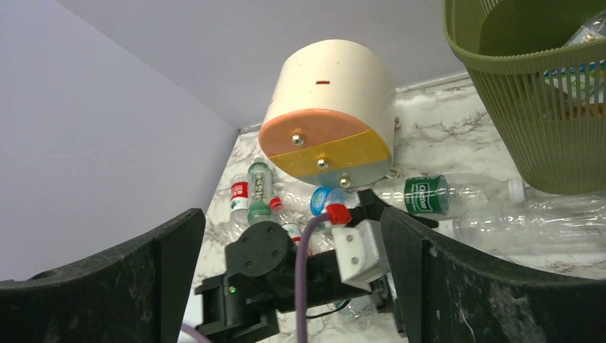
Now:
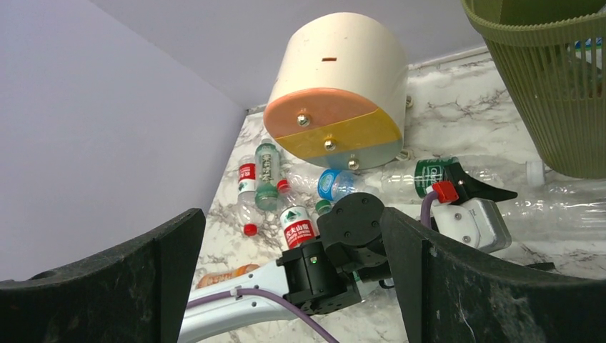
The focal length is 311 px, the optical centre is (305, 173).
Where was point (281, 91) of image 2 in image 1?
[276, 112]
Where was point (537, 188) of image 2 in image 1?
[518, 204]
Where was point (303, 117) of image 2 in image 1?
[297, 136]
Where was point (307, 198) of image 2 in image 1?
[299, 215]
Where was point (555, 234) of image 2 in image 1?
[537, 247]
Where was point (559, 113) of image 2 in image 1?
[534, 133]
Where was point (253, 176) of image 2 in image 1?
[245, 195]
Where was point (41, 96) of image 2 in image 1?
[34, 113]
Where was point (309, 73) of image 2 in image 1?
[304, 95]
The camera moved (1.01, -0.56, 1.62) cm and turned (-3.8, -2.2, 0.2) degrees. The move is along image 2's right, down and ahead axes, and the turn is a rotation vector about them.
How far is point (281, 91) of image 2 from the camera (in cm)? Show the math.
Match in image 1: (276, 112)
Lens distortion: small
Corrected for the turn = (276, 112) rotated by (3.8, 2.2, -0.2) degrees = (287, 91)
Parallax in x = 287 - 281 = 6 px, too small to triangulate
Estimated depth ~ 48.7 cm
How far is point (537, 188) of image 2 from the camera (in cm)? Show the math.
Match in image 1: (518, 204)
Lens distortion: small
Corrected for the turn = (518, 204) rotated by (3.8, 2.2, -0.2) degrees = (535, 183)
Parallax in y = 183 - 188 = -5 px, too small to triangulate
Estimated depth ~ 43.0 cm
